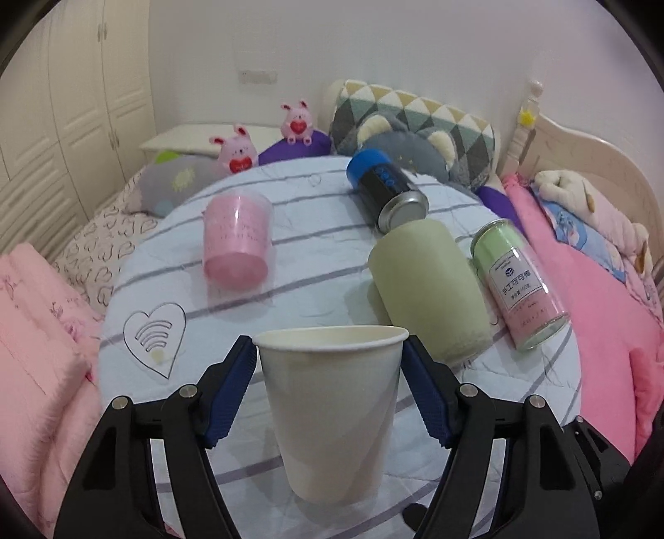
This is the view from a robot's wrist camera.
How far into the scene is the spot at (235, 479), counting from the camera?

The camera is 112 mm from the spot at (235, 479).

Depth estimate for the spot at (171, 135), please.

That's 1142 mm.

How far from the camera would you say the spot at (114, 262) is?

Estimated at 722 mm.

In this picture, how far from the camera is the spot at (282, 428)?

I'd say 94 mm.

The spot at (528, 382) — depth?

About 168 mm.

